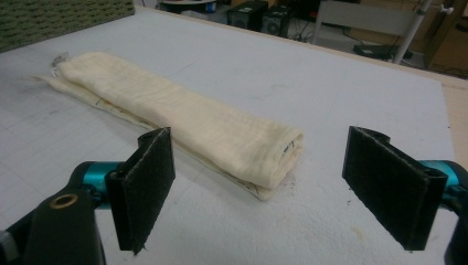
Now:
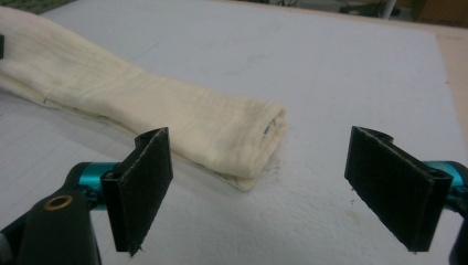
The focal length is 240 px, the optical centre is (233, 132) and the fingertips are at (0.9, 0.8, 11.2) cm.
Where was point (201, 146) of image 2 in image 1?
[228, 156]
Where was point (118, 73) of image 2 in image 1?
[163, 86]
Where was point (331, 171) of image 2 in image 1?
[340, 192]
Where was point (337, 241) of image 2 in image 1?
[341, 251]
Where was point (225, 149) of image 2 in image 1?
[248, 161]
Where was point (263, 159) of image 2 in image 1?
[281, 174]
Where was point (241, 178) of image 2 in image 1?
[261, 188]
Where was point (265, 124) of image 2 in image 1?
[285, 144]
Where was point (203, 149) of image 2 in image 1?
[230, 159]
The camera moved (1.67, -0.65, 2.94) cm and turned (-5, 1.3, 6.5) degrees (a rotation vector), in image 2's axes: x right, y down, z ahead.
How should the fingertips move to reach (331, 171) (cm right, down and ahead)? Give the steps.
Same point in image 1: (340, 192)
Lens distortion: small
With the camera's turn undone = (340, 192) rotated by (5, -1.3, -6.5) degrees = (337, 158)
Disparity in y = 158 - 171 = -13 px
Pixels from centre = 158 - 132 = 26 px
Depth = (focal length * move down - pixels from centre * move ahead) / disparity = (240 * (-0.65) - 26 * 2.94) / (-13) = (-156 - 76.44) / (-13) = -232.44 / (-13) = 17.9 cm
Right of the camera = (x - centre x) * depth / focal length = (331 - 233) * 17.9 / 240 = 7.3 cm
Down from the camera = (y - centre y) * depth / focal length = (171 - 132) * 17.9 / 240 = 2.9 cm
From the fingertips = (right, down, depth) - fingertips = (7.3, 2.9, 17.9) - (0.9, 0.8, 11.2) = (6.4, 2.1, 6.7) cm
Between the fingers? no
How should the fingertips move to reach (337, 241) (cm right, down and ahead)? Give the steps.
Same point in image 1: (341, 251)
Lens distortion: small
With the camera's turn undone = (341, 251) rotated by (5, -1.3, -6.5) degrees = (342, 213)
Disparity in y = 213 - 241 = -28 px
Pixels from centre = 213 - 132 = 81 px
Depth = (focal length * move down - pixels from centre * move ahead) / disparity = (240 * (-0.65) - 81 * 2.94) / (-28) = (-156 - 238.14) / (-28) = -394.14 / (-28) = 14.1 cm
Right of the camera = (x - centre x) * depth / focal length = (337 - 233) * 14.1 / 240 = 6.1 cm
Down from the camera = (y - centre y) * depth / focal length = (241 - 132) * 14.1 / 240 = 6.4 cm
From the fingertips = (right, down, depth) - fingertips = (6.1, 6.4, 14.1) - (0.9, 0.8, 11.2) = (5.2, 5.6, 2.9) cm
Between the fingers? no
